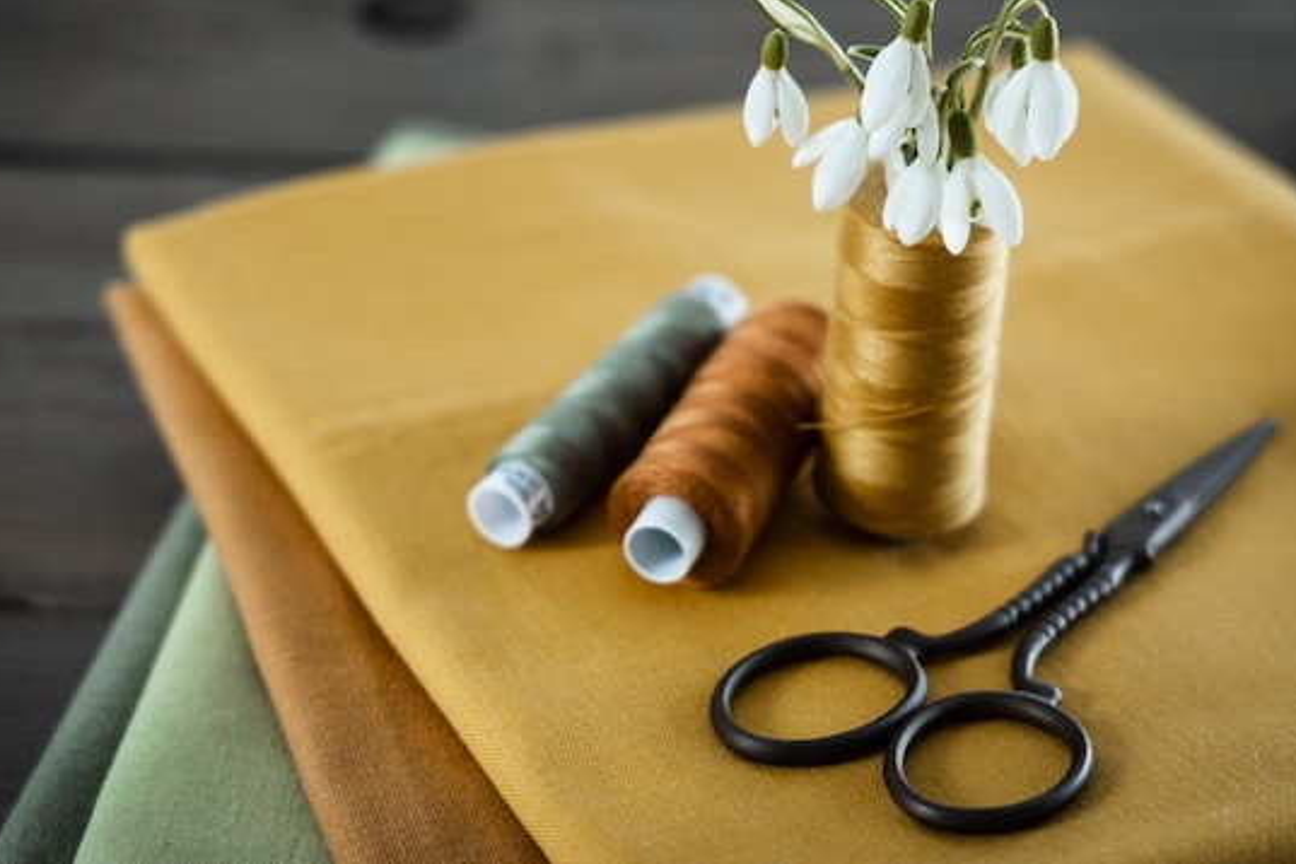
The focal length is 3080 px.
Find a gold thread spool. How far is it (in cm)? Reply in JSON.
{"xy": [908, 375], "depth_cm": 48.7}
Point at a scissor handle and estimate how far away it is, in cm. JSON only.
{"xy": [807, 655], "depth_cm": 48.2}
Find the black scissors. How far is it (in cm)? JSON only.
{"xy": [1014, 703], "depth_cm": 46.7}
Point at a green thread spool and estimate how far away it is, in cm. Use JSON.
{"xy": [602, 416], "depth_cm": 52.0}
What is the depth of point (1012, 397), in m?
0.546
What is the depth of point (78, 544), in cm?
56.6
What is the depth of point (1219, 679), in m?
0.477
